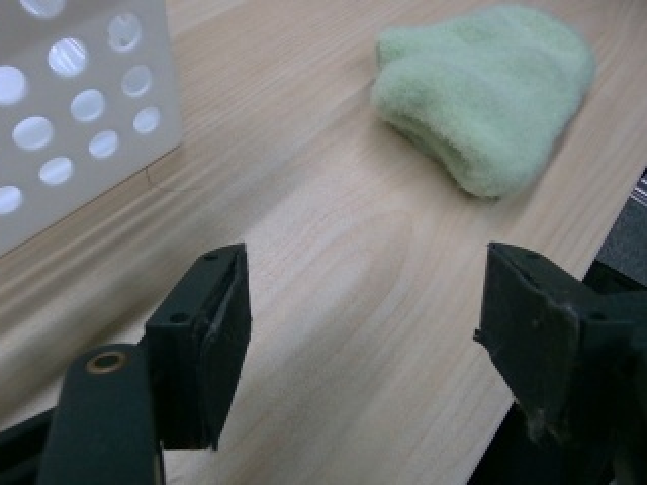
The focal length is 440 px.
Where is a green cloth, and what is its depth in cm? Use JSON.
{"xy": [486, 75], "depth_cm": 16.2}
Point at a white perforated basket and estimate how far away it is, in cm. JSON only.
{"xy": [43, 73], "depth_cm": 9.9}
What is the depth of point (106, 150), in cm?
13.0
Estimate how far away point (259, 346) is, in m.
0.125
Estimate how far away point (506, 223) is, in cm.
16.2
